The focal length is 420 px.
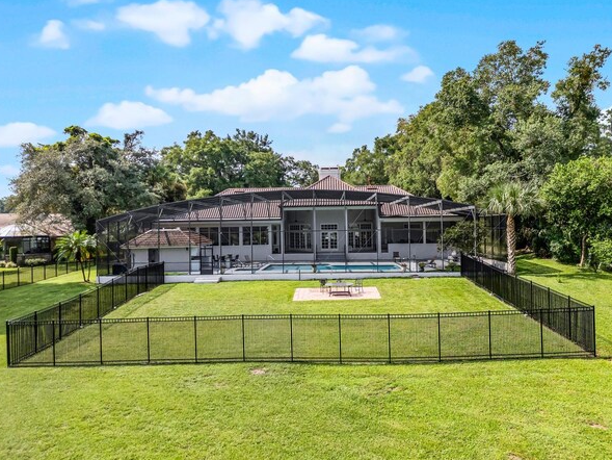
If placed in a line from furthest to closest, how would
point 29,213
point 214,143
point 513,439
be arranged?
1. point 214,143
2. point 29,213
3. point 513,439

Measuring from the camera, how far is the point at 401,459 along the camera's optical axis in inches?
232

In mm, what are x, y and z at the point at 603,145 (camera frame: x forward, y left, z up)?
(27286, -19393, 5529)

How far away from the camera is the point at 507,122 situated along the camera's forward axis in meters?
27.9

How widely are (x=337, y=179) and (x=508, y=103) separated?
1440 centimetres

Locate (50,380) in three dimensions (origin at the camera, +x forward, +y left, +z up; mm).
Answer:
(8896, 5463, -3208)

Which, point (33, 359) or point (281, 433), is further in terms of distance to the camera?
point (33, 359)

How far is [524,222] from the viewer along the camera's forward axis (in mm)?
30426

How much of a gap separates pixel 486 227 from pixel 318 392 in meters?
22.4

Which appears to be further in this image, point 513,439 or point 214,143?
point 214,143

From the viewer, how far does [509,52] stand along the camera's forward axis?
28639 mm

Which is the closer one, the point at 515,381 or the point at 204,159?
the point at 515,381

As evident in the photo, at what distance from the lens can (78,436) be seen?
21.6 feet

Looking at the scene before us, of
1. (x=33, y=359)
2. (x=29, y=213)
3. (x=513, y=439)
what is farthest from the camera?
(x=29, y=213)

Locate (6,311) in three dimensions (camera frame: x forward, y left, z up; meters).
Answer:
(16.23, 11.69, -3.19)

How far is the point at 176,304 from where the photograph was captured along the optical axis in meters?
16.4

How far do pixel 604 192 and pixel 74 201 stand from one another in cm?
3426

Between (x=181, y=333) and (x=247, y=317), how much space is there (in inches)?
97.1

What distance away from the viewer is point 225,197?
75.2 ft

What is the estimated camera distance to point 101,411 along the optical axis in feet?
24.1

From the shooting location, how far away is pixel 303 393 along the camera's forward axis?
7.96 m

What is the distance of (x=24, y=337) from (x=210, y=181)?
36.5m

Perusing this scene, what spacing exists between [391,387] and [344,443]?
7.26 ft
